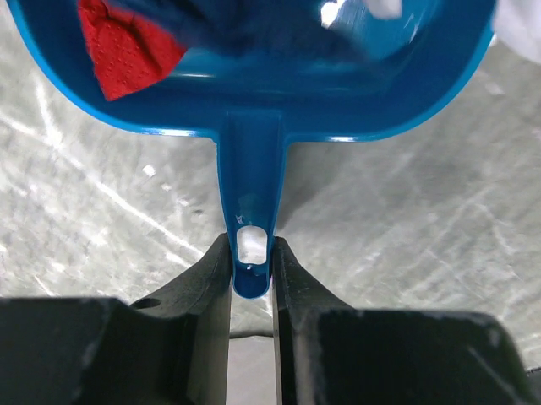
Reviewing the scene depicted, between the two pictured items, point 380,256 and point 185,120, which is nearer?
point 185,120

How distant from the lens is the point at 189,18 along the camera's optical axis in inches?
3.52

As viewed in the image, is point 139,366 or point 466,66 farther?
point 466,66

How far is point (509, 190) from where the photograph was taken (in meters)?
0.14

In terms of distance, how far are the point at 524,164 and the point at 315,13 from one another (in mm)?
104

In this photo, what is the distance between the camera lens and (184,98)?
10.1 cm

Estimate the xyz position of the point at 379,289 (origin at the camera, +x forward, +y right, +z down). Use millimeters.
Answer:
(190, 64, 49)

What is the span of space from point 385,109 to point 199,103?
0.06 metres

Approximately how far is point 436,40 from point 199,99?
0.232 ft

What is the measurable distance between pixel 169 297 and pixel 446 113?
11.0 cm

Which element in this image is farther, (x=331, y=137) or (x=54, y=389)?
(x=331, y=137)

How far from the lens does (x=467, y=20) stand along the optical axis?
0.275ft

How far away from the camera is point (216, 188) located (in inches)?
5.57

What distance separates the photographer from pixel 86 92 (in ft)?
0.28

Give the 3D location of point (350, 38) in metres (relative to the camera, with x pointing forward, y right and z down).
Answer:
(0.099, 0.024, -0.050)

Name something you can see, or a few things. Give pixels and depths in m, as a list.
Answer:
- blue dustpan [338, 94]: 0.107 m

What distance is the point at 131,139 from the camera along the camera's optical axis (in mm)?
126

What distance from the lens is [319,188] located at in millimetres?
141
